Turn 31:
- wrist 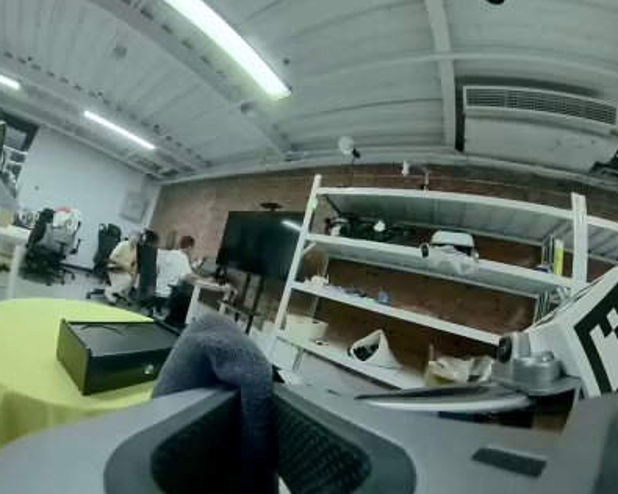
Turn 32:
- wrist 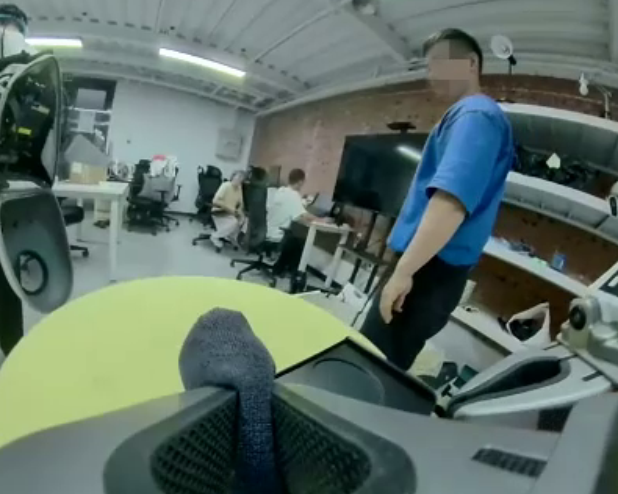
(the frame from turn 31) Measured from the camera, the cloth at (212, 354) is 0.3 feet away.
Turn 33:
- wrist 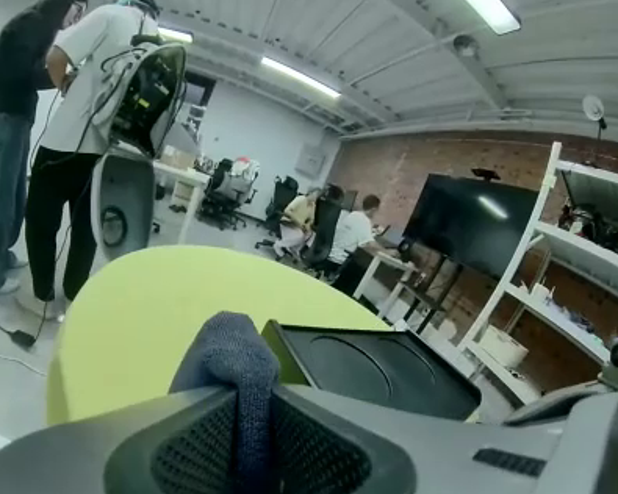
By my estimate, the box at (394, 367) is 0.8 feet from the camera.
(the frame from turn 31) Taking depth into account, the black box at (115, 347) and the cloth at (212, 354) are 1.2 feet apart.
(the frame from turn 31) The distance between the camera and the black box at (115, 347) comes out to 1.0 feet.
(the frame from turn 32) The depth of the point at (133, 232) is 9.5 feet.
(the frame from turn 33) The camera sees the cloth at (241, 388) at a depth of 0.3 feet.
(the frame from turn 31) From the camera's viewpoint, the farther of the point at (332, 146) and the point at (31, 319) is the point at (332, 146).
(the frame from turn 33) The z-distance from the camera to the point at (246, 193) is 12.4 feet.
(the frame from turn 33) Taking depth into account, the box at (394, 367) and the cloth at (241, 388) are 0.7 feet apart.
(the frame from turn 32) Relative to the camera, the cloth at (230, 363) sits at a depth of 0.3 feet.
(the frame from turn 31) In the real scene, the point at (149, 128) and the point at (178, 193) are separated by 5.5 feet, point to point.
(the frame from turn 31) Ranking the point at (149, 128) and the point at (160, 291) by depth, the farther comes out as the point at (149, 128).
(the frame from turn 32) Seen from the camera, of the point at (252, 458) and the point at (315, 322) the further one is the point at (315, 322).
